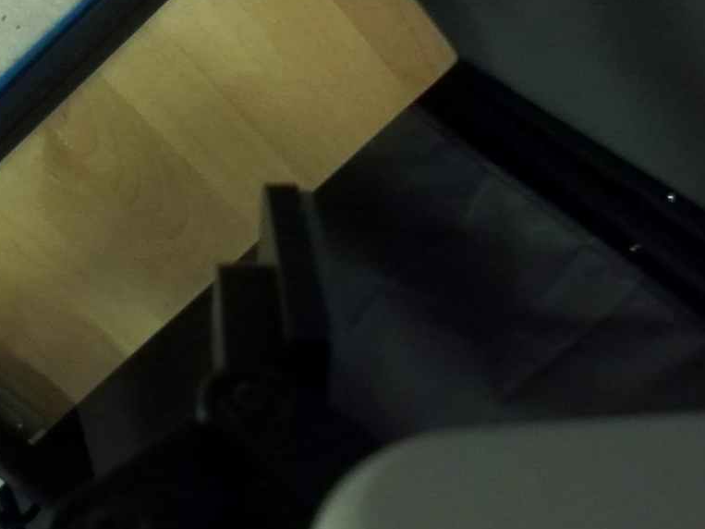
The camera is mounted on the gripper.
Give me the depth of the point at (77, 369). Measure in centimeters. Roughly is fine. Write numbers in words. Fifty-two centimetres.
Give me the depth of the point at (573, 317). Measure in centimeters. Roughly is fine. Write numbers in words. Sixty-four centimetres.
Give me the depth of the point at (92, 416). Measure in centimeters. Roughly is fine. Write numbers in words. Fifty-nine centimetres.
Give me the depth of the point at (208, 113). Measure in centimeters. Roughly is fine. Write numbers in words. Forty-eight centimetres.
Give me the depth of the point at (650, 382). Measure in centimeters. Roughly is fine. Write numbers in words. Fifty-eight centimetres.
